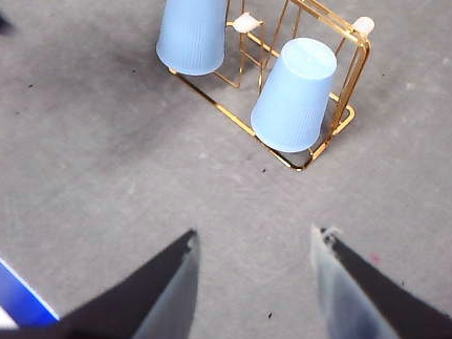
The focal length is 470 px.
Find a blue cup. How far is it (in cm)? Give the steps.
Pixel: (190, 45)
Opposite edges: (163, 16), (225, 19)
Apparent size = √((225 - 163)² + (19 - 16)²) = 62 px
Physical size ≈ 6.6 cm
Depth = focal length · physical size / apparent size = 470 · 6.6 / 62 = 50.0 cm
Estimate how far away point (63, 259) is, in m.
0.47
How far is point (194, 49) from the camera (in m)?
0.52
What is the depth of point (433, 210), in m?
0.56
